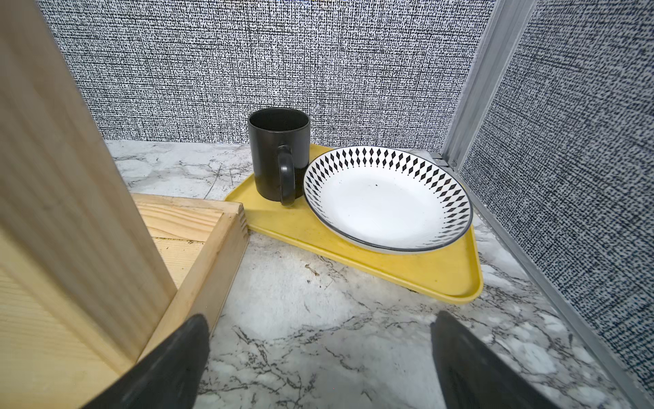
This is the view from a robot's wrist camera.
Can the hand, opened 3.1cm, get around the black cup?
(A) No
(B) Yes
A
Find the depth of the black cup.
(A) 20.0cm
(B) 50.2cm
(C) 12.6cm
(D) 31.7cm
D
